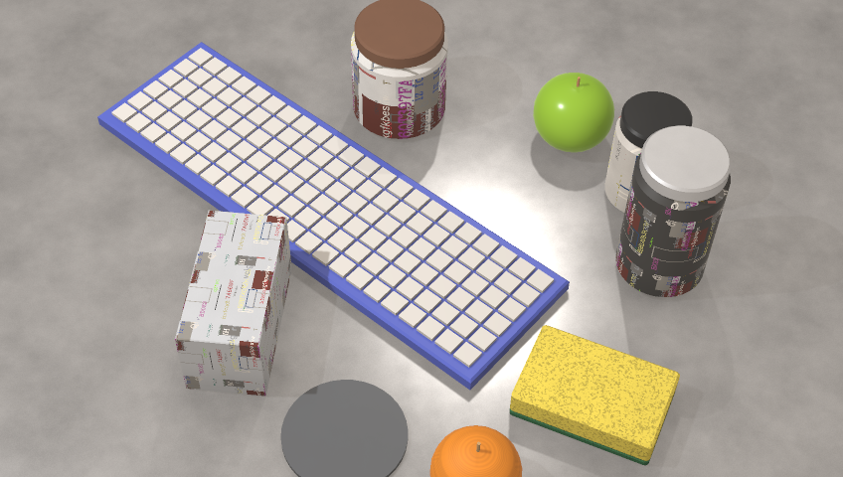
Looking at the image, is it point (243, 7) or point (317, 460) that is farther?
point (243, 7)

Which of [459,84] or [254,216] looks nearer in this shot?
[254,216]

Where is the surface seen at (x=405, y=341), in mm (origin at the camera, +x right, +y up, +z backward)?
(-13, -83, -1077)

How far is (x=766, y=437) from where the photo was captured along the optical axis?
103.3cm

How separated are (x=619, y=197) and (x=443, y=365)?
0.226 meters

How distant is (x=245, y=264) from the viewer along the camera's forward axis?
1040mm

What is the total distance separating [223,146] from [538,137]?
284mm

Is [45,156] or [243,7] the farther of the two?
[243,7]

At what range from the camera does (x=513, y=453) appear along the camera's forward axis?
0.963 m

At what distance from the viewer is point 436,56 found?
1161 millimetres

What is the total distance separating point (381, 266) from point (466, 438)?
0.661ft

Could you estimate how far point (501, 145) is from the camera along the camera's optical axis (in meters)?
1.217

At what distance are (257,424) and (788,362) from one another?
1.394 ft

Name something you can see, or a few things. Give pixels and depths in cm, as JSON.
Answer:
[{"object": "jar", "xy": [673, 211], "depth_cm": 102.1}, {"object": "sponge", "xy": [594, 395], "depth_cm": 102.1}]

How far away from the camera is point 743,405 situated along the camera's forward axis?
1.050m

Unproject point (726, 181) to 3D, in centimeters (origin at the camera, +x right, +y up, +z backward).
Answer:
(23.2, 4.3, -102.2)

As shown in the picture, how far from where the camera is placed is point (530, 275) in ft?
3.637

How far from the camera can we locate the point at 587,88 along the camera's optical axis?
1.171 m
